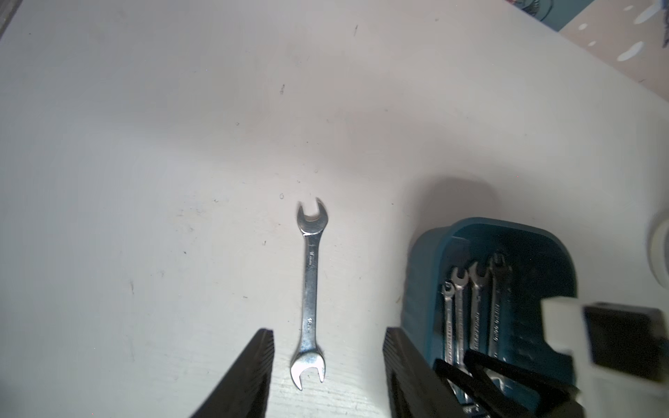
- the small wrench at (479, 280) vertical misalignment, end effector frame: 0.12 m down.
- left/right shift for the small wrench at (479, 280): 0.18 m right.
